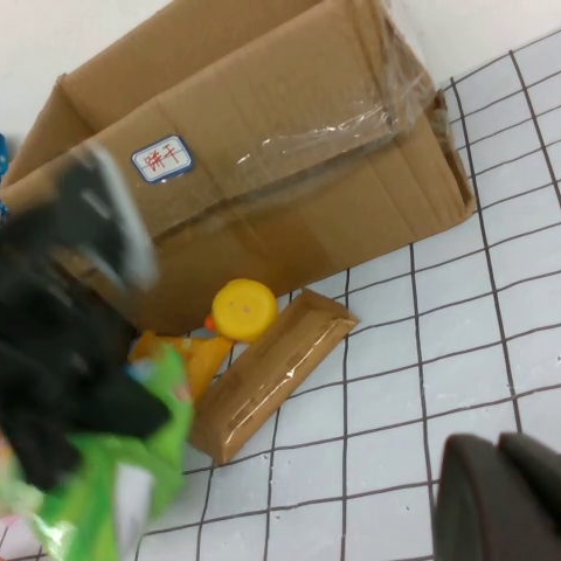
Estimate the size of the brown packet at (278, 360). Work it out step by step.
Physical span ≈ 13.6 cm
Opposite edges: (197, 448), (333, 302)
Apparent span = sqrt((333 - 197)^2 + (448 - 302)^2) = 200 px
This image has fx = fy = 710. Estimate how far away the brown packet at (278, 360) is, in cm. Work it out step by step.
Depth = focal length * physical span / apparent span = 710 * 13.6 / 200 = 48.3 cm
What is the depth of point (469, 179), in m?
0.507
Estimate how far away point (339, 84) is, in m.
0.397
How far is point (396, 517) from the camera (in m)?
0.371
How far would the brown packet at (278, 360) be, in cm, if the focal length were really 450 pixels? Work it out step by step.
Depth = focal length * physical span / apparent span = 450 * 13.6 / 200 = 30.6 cm
